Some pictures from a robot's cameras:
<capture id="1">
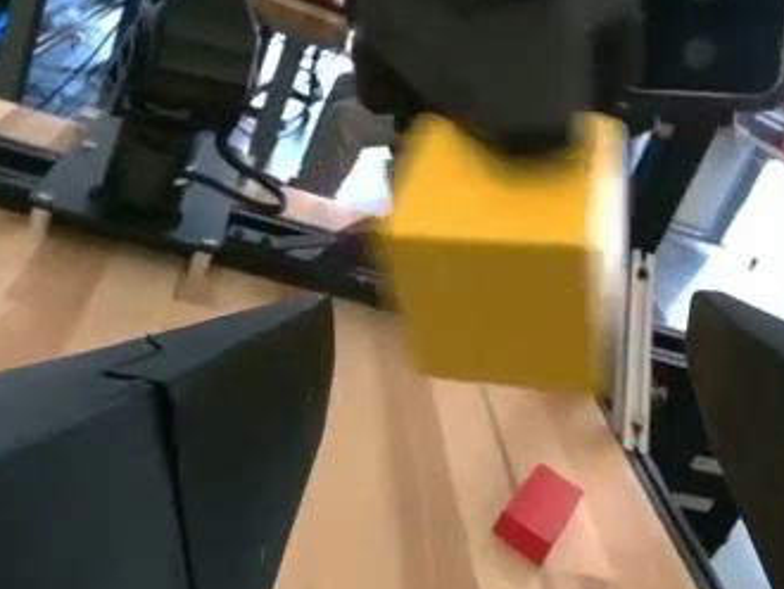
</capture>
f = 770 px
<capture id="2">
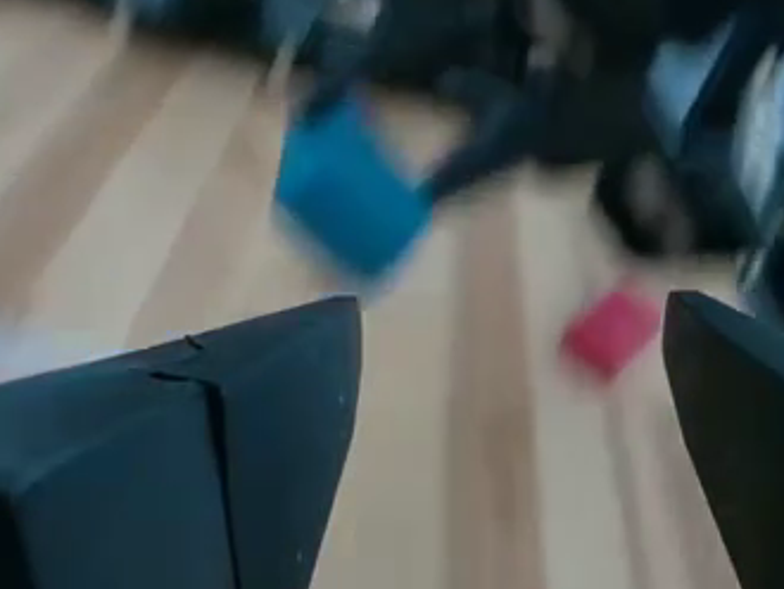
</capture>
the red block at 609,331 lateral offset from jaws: Right by 7.4 cm
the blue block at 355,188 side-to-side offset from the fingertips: Left by 2.8 cm
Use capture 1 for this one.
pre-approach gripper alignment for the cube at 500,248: Left by 0.2 cm and up by 1.5 cm
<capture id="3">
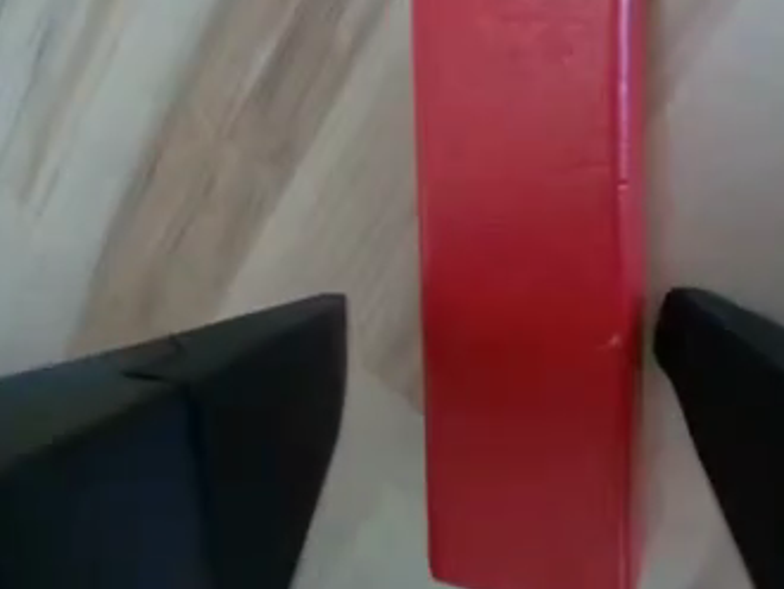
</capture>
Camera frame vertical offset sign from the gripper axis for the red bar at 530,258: Up
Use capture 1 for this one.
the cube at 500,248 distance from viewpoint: 9.9 cm
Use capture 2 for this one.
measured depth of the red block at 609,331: 38.7 cm
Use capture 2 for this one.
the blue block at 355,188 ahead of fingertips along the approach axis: 5.3 cm
